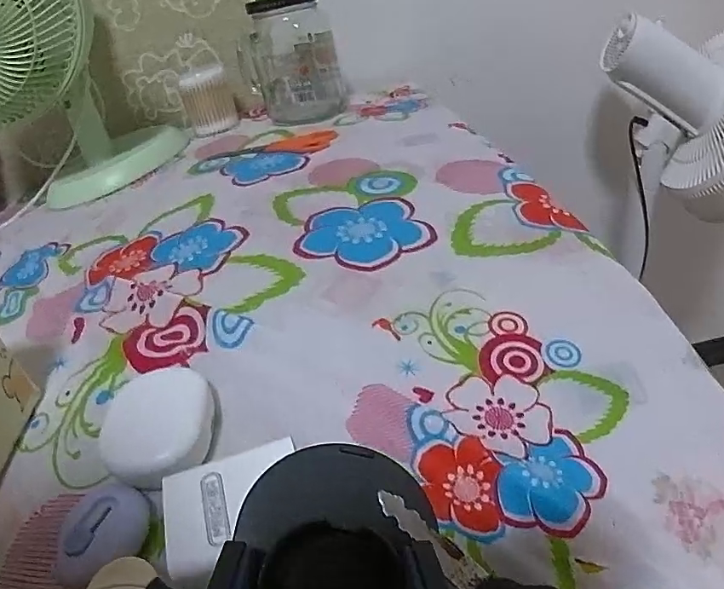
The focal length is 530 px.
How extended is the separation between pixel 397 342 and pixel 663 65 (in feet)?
1.736

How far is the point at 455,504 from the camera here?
15.5 centimetres

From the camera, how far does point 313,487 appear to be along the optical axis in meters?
0.129

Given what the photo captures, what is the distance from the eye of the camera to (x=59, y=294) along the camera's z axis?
321mm

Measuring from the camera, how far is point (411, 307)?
24.1 cm

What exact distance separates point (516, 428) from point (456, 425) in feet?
0.072

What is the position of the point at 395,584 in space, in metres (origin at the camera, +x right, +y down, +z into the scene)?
(0.008, 0.064, 0.104)

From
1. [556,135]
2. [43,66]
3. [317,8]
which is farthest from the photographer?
[556,135]

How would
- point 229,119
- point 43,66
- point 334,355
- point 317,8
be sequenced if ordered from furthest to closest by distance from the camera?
point 229,119 > point 317,8 > point 43,66 > point 334,355

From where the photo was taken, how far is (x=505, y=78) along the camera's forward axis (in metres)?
0.670

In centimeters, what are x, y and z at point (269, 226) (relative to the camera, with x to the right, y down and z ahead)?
(-5.8, -4.5, 33.4)

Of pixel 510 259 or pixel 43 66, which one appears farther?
pixel 43 66

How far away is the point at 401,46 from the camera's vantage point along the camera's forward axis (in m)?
0.630

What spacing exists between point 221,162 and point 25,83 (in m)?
0.205

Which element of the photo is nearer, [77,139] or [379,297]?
[379,297]

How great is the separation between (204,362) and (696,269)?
1.034 m

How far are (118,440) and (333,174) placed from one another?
266 millimetres

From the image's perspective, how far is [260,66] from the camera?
0.497 metres

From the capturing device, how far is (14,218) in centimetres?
52.6

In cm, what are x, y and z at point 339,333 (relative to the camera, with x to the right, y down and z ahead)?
(-1.0, 1.7, 23.4)

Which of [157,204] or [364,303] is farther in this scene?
[157,204]

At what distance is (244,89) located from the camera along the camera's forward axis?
0.620 meters

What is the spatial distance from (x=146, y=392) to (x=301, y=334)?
0.243 ft
